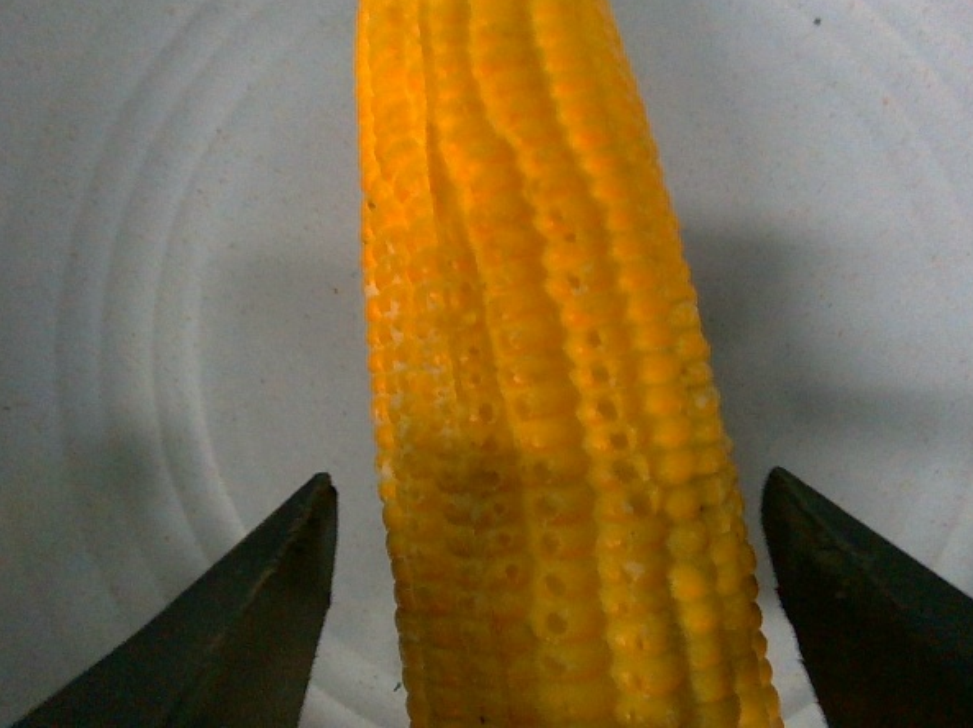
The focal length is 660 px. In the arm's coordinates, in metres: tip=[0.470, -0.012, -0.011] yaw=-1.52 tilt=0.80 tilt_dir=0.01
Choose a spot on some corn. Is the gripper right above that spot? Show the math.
Corn: at (573, 559)
Going straight down, the gripper lands at: (547, 488)
Gap right in the picture ≈ 0.000 m
Gap up in the picture ≈ -0.010 m
Picture right, in the arm's axes = (cos(yaw), sin(yaw)) = (cos(-1.52), sin(-1.52)) = (0.051, -0.999)
Picture up, in the arm's axes = (-sin(yaw), cos(yaw)) = (0.999, 0.051)
Move = gap right × picture right + gap up × picture up = 0.000 × (0.051, -0.999) + (-0.010) × (0.999, 0.051) = (-0.010, -0.001) m
Target = tip + move = (0.470, -0.012) + (-0.010, -0.001) = (0.460, -0.013) m
Length of the move = √((-0.010)² + (-0.001)²) = 0.010 m
Lined up (within 0.02 m)? 0.010 < 0.02, so yes
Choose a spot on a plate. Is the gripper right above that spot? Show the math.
Plate: at (169, 376)
Going straight down, the gripper lands at: (547, 488)
Gap right in the picture ≈ -0.069 m
Gap up in the picture ≈ 0.020 m
Picture right, in the arm's axes = (cos(yaw), sin(yaw)) = (cos(-1.52), sin(-1.52)) = (0.051, -0.999)
Picture up, in the arm's axes = (-sin(yaw), cos(yaw)) = (0.999, 0.051)
Move = gap right × picture right + gap up × picture up = -0.069 × (0.051, -0.999) + 0.020 × (0.999, 0.051) = (0.016, 0.070) m
Target = tip + move = (0.470, -0.012) + (0.016, 0.070) = (0.486, 0.058) m
Length of the move = √(0.016² + 0.070²) = 0.072 m
Lined up (within 0.02 m)? 0.072 ≥ 0.02, so no
